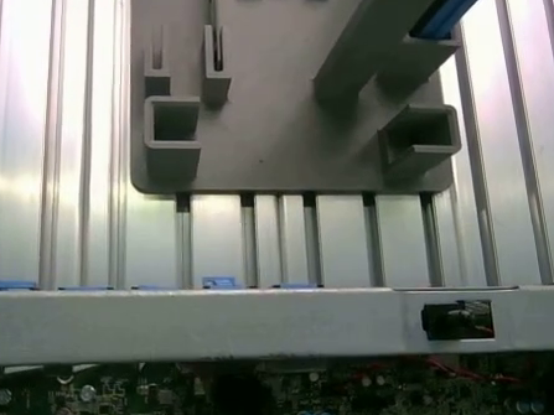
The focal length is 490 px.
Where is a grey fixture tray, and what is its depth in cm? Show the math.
Location: (262, 136)
Edge pixels: (131, 69), (434, 69)
Size in the image = 434 - 131 = 303 px
Real size: about 19.6 cm
Distance = focal length * real size / size in the image = 490 * 19.6 / 303 = 31.7 cm
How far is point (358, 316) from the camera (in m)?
0.12
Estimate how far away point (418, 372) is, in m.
0.27
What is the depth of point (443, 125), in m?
0.28
